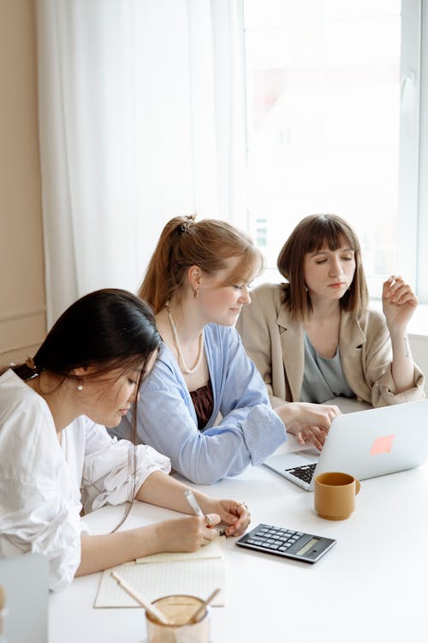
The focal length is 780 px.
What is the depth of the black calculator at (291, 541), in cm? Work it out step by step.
Edge pixels: (244, 534), (327, 552)
True size ≈ 14.4 cm
Apparent size = sqrt((327 - 244)^2 + (552 - 534)^2) = 85 px
Distance from the camera = focal length * true size / apparent size = 780 * 14.4 / 85 = 132.1 cm
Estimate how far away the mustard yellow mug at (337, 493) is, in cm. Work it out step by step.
Edge pixels: (337, 472), (337, 521)
True size ≈ 8.9 cm
Apparent size = 521 - 472 = 49 px
Distance from the camera = focal length * true size / apparent size = 780 * 8.9 / 49 = 141.7 cm
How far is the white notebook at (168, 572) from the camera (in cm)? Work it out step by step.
Edge pixels: (100, 577), (224, 574)
True size ≈ 19.7 cm
Apparent size = sqrt((224 - 100)^2 + (577 - 574)^2) = 124 px
Distance from the camera = focal length * true size / apparent size = 780 * 19.7 / 124 = 123.9 cm
